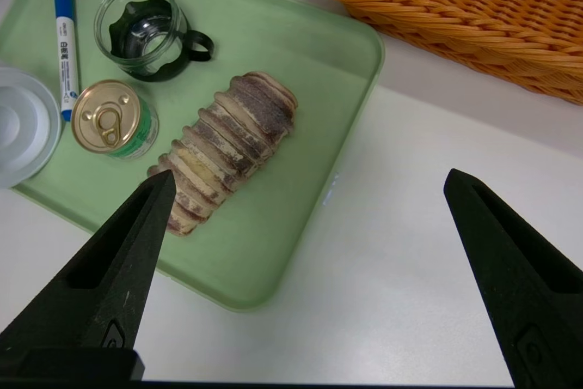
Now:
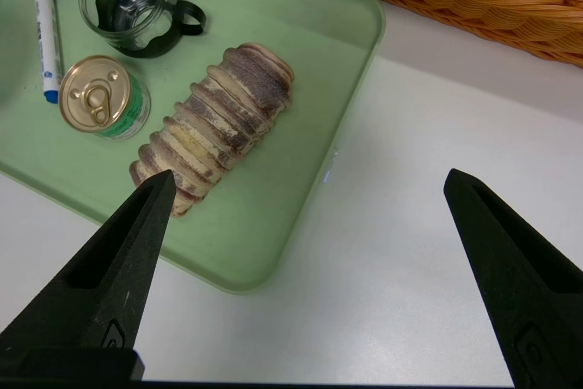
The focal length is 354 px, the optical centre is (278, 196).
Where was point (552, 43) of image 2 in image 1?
[540, 79]
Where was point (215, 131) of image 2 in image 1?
[221, 155]
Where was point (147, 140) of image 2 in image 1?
[155, 162]
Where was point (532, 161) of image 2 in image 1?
[523, 188]
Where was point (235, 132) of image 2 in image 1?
[240, 156]
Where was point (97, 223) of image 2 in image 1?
hidden
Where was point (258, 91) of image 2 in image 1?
[263, 118]
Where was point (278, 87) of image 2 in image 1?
[283, 114]
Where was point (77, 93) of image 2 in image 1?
[89, 115]
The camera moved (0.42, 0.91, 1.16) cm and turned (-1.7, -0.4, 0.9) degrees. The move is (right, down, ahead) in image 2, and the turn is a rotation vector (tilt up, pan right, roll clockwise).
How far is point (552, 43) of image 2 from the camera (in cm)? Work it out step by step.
In image 1: (540, 79)
Lens distortion: small
Corrected for the turn = (540, 79) rotated by (1.7, 0.4, -0.9) degrees = (545, 62)
Parallax in y = 62 − 43 = 19 px
Pixels from centre = 62 − 196 = -134 px
Depth = (focal length × move down − pixels from centre × move ahead) / parallax = (354 × 0.91 − (-134) × 1.16) / 19 = (322.14 − (-155.44)) / 19 = 477.58 / 19 = 25.1 cm
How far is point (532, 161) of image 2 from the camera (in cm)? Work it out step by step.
In image 1: (523, 188)
Lens distortion: small
Corrected for the turn = (523, 188) rotated by (1.7, 0.4, -0.9) degrees = (527, 174)
Parallax in y = 174 − 161 = 13 px
Pixels from centre = 174 − 196 = -22 px
Depth = (focal length × move down − pixels from centre × move ahead) / parallax = (354 × 0.91 − (-22) × 1.16) / 13 = (322.14 − (-25.52)) / 13 = 347.66 / 13 = 26.7 cm
